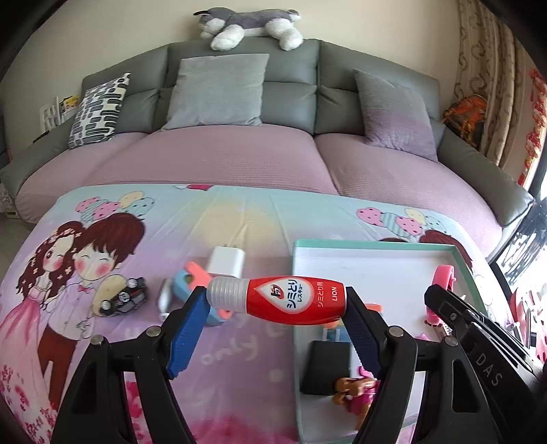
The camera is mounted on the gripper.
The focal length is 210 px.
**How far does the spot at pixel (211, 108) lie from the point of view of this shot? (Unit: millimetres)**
675 mm.

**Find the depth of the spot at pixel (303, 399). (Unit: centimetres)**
15.1 cm.

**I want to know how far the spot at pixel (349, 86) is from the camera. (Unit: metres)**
0.766 m.

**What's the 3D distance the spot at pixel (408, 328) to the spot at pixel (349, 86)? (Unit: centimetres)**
101.6 cm.

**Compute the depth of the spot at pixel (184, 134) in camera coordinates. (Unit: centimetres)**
62.9 cm.

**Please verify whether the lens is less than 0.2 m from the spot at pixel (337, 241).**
Nope.

